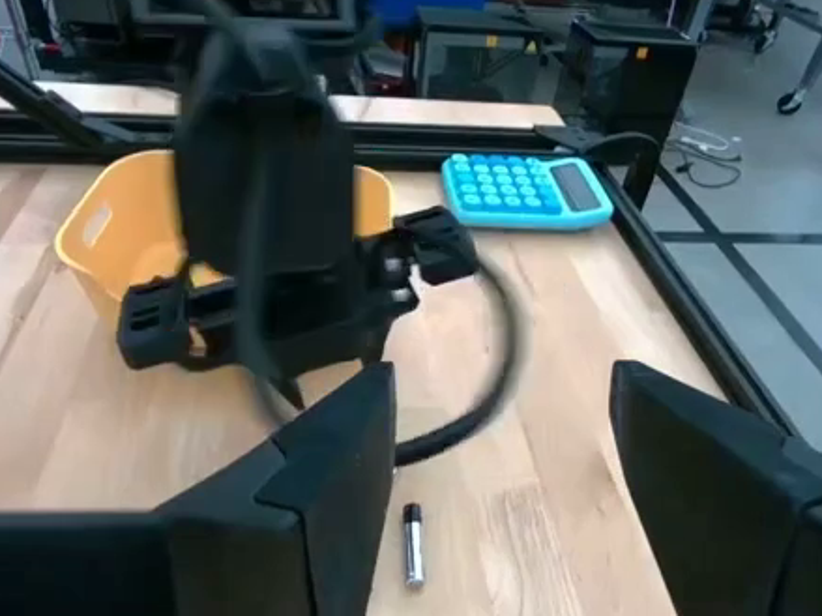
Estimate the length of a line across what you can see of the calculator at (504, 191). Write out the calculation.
Physical size ≈ 15.6 cm
Edges: (445, 189), (604, 195)
Size in the image = √((604 − 445)² + (195 − 189)²) = 159 px
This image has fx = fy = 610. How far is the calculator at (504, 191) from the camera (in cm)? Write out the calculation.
Distance = focal length × physical size / size in the image = 610 × 15.6 / 159 = 59.8 cm
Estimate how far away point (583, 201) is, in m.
0.59
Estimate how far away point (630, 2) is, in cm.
319.4
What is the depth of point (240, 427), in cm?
36.8
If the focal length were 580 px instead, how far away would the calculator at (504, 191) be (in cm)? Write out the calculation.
Distance = focal length × physical size / size in the image = 580 × 15.6 / 159 = 56.9 cm
